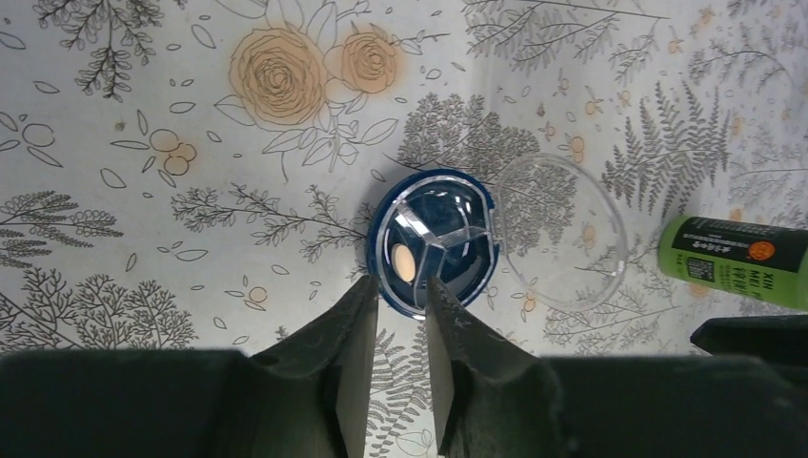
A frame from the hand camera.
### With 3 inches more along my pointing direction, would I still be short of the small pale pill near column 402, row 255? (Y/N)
N.

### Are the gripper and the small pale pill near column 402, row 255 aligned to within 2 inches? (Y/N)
Y.

